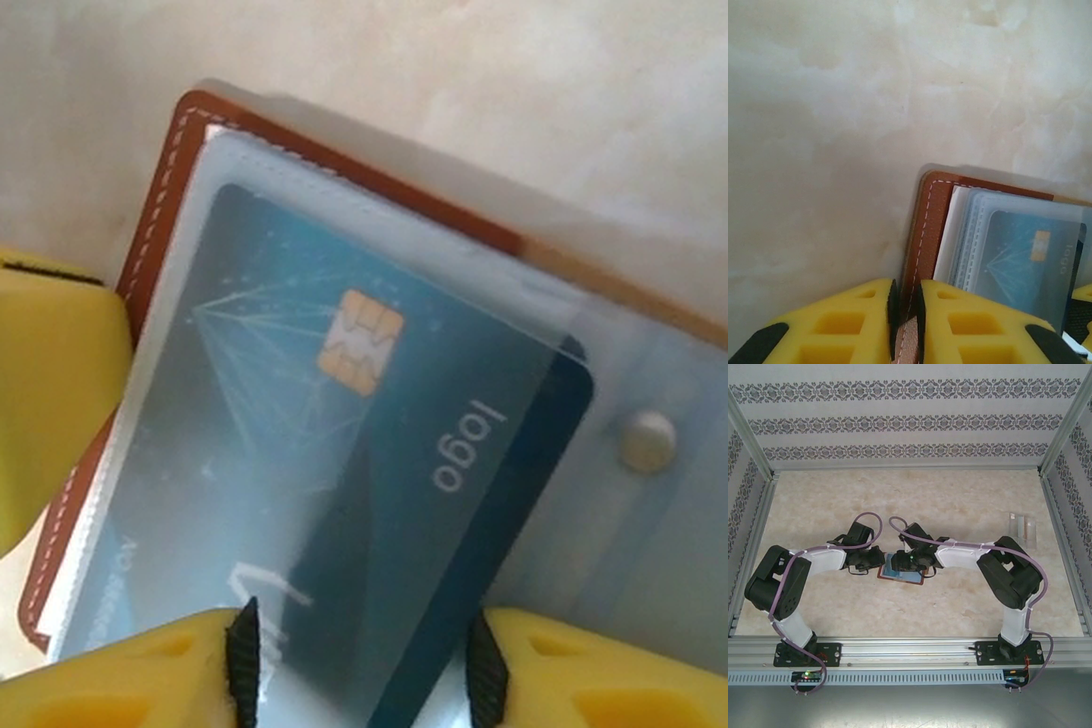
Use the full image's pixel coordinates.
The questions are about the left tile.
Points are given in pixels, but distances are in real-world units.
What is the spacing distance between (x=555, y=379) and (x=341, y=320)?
26 millimetres

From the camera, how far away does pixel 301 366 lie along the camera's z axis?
0.093m

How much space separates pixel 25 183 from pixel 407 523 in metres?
0.094

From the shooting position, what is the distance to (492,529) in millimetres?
83

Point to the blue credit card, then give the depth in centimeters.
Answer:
[322,416], 9.2 centimeters

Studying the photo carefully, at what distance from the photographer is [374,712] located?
3.70 inches

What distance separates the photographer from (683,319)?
8.3cm

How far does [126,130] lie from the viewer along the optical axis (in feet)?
0.388

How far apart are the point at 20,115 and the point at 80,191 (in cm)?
2.0

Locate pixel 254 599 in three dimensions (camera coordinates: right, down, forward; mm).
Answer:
(-15, 31, 99)

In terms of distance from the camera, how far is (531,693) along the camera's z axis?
0.224ft

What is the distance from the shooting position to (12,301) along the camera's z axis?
8.8cm

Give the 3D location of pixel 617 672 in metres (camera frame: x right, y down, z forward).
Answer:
(0.025, 0.030, 0.072)

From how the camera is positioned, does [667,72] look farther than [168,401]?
No

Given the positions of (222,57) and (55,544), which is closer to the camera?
(222,57)

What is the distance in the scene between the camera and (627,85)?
0.083m

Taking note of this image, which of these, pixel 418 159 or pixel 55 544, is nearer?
pixel 418 159

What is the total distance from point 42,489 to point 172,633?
0.091 ft
